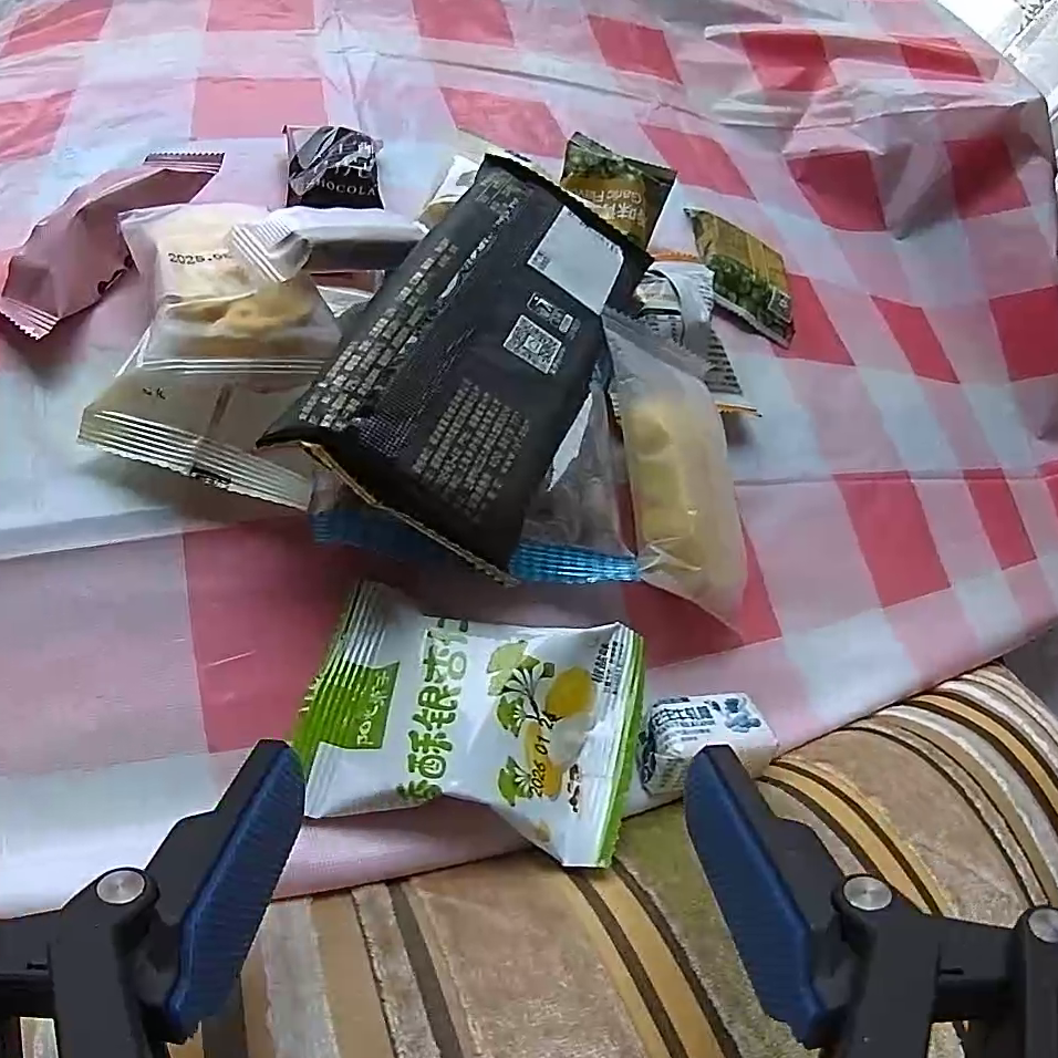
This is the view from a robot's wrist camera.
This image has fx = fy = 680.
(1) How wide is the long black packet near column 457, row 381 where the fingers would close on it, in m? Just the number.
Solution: 0.058
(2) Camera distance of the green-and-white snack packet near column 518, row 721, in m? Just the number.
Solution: 0.142
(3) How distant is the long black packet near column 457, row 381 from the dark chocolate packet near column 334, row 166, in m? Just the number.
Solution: 0.099
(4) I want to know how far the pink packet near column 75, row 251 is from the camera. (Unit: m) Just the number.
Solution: 0.153
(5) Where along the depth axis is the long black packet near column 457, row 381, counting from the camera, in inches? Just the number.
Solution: 6.1
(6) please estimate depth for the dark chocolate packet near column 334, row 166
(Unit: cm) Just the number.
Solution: 18.5
